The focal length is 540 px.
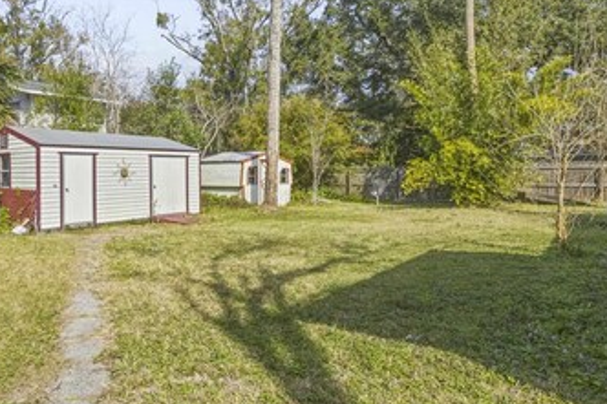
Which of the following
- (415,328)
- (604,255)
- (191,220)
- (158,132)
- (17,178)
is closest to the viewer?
(415,328)

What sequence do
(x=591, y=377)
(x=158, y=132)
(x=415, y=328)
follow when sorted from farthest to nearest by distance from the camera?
(x=158, y=132) > (x=415, y=328) > (x=591, y=377)

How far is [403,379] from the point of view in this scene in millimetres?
3573

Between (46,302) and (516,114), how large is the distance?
1387cm

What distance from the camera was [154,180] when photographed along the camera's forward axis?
12368 mm

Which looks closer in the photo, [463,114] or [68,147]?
[68,147]

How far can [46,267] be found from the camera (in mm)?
6683

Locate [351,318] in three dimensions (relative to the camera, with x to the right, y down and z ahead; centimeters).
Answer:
(37, 98, 483)

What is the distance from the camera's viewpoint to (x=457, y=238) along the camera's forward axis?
9.79m

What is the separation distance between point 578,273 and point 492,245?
7.13 feet

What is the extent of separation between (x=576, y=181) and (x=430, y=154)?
399 centimetres

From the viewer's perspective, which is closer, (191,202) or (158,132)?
(191,202)

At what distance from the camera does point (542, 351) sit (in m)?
4.16

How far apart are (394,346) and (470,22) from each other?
14.5 m

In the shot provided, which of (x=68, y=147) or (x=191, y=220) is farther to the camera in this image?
(x=191, y=220)

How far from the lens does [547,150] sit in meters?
14.7

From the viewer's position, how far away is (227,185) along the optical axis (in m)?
16.5

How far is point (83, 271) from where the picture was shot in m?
6.64

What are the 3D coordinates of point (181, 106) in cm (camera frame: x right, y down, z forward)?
(-476, -370, 2036)

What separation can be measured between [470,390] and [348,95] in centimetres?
2151

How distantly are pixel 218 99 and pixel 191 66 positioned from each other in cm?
180

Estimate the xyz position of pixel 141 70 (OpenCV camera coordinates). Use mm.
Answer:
(-6828, -5545, 21716)

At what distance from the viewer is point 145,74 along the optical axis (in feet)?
71.6
